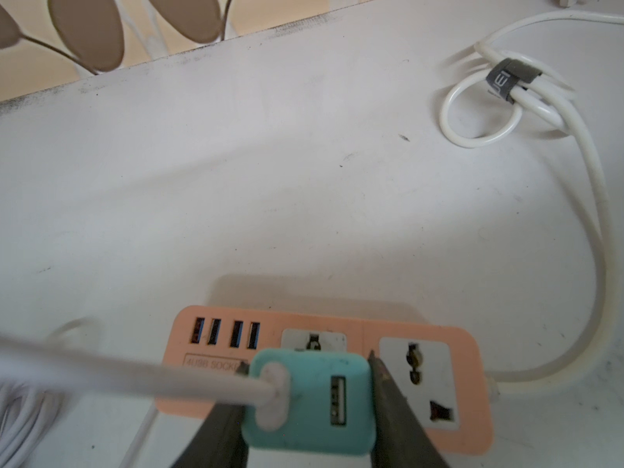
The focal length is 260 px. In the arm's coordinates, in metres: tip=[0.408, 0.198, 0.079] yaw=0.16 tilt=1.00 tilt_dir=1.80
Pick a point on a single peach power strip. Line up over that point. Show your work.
Single peach power strip: at (471, 384)
Where the gripper would land: (306, 379)
Error right in the image ≈ 0.074 m
Error up in the image ≈ 0.000 m
Image right, in the arm's axes = (cos(yaw), sin(yaw)) = (cos(0.16), sin(0.16)) = (0.987, 0.159)
Image up, in the arm's axes = (-sin(yaw), cos(yaw)) = (-0.159, 0.987)
Move = error right × image right + error up × image up = 0.074 × (0.987, 0.159) + 0.000 × (-0.159, 0.987) = (0.073, 0.012) m
New position = tip + move = (0.408, 0.198) + (0.073, 0.012) = (0.481, 0.210) m
Length of the move = √(0.073² + 0.012²) = 0.074 m
Lined up to begin with (within 0.02 m)? 0.074 ≥ 0.02, so no
